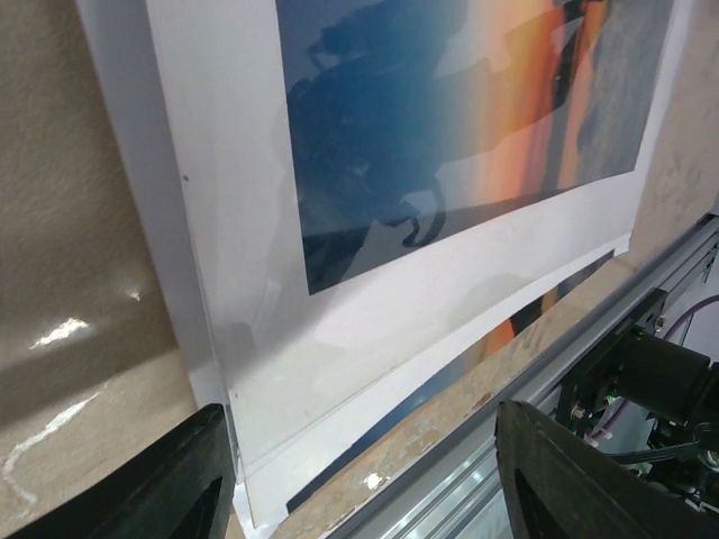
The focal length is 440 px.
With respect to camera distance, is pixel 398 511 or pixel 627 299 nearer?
pixel 398 511

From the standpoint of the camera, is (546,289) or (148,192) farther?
(546,289)

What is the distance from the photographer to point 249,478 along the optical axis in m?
0.133

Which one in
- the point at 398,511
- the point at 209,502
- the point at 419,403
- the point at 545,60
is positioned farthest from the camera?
the point at 398,511

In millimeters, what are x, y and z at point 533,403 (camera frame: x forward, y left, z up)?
(303, -119, -92)

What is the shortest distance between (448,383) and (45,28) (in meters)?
0.184

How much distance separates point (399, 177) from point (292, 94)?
44 mm

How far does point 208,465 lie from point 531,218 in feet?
0.569

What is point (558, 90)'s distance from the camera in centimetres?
18.3

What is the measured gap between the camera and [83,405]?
0.327 feet

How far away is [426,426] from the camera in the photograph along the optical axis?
0.700 ft

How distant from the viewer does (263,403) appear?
12.7 cm

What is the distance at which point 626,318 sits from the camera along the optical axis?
389 millimetres

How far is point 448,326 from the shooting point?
0.183 meters

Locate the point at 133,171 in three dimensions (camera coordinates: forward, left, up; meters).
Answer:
(0.088, 0.046, 0.020)

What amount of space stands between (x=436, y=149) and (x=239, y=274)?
0.247ft

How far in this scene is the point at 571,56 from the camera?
0.181 meters
